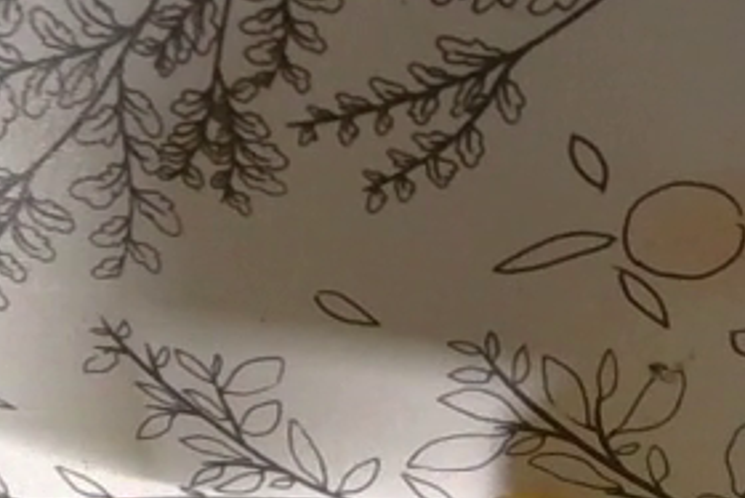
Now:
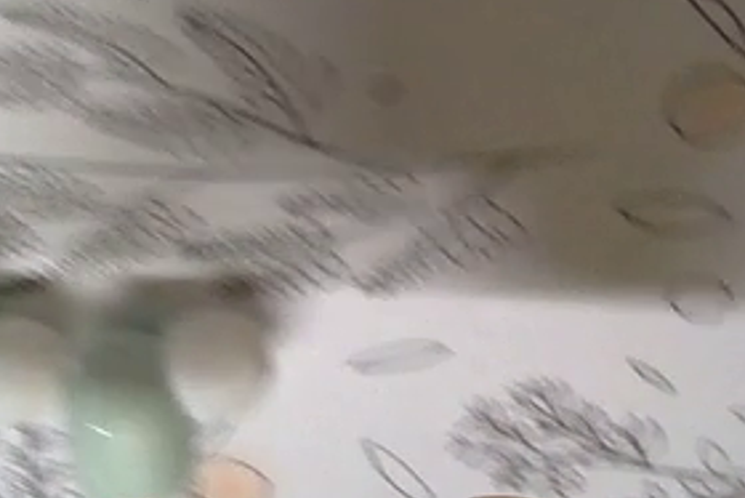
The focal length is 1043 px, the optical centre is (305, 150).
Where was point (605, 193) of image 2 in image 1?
out of view
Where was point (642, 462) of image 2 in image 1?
out of view
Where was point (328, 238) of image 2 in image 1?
out of view
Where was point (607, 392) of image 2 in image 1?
out of view
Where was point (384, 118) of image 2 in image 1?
out of view
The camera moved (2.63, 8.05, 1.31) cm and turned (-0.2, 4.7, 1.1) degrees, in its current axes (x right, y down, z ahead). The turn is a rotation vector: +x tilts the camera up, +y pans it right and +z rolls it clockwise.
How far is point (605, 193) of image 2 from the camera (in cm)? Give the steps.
Match in image 1: out of view, so can't triangulate
Depth by eye ≈ 10.7 cm
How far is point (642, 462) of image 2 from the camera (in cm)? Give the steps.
Match in image 1: out of view, so can't triangulate
Depth by eye ≈ 12.3 cm
